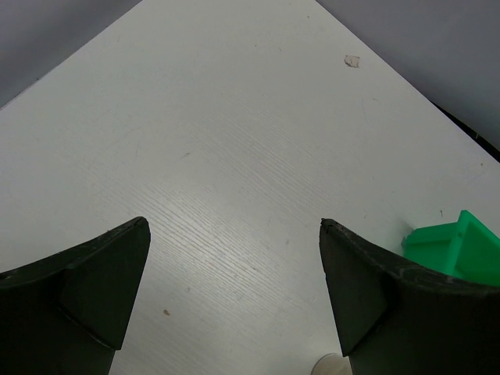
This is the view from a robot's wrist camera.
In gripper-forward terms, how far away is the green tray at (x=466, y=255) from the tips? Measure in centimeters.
The green tray at (x=466, y=255) is 10.6 centimeters ahead.
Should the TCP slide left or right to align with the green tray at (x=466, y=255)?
I'd say right.
